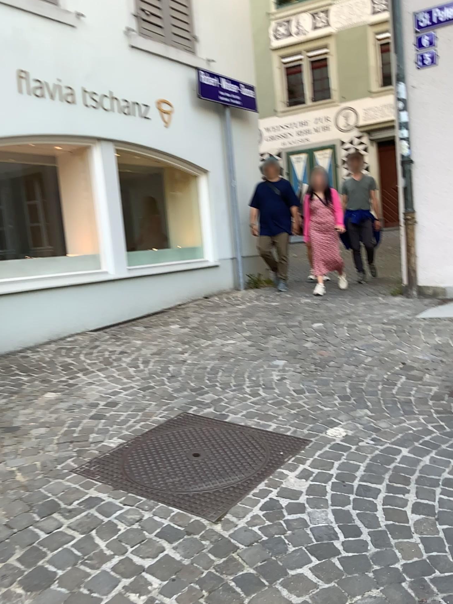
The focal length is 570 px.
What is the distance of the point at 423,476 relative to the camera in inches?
92.4

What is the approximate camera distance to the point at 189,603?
5.63 feet

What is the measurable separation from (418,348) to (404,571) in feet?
8.38

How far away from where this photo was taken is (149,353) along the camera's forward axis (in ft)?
14.9

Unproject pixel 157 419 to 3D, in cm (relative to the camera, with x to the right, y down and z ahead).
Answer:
(-38, 66, 316)

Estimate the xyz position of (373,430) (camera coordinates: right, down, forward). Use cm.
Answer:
(73, 65, 283)

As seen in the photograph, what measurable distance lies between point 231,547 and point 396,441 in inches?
43.1

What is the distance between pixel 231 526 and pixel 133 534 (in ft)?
1.18

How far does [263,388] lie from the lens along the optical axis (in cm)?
360

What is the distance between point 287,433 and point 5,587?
4.89ft

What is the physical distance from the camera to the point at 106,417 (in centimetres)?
322

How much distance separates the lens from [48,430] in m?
3.05

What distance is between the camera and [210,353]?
4.45m

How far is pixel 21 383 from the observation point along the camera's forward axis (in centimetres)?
392

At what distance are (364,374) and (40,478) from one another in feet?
6.90

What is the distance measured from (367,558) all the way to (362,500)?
34 cm

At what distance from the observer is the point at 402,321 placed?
494cm

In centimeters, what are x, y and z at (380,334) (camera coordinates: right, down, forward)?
(125, 27, 457)
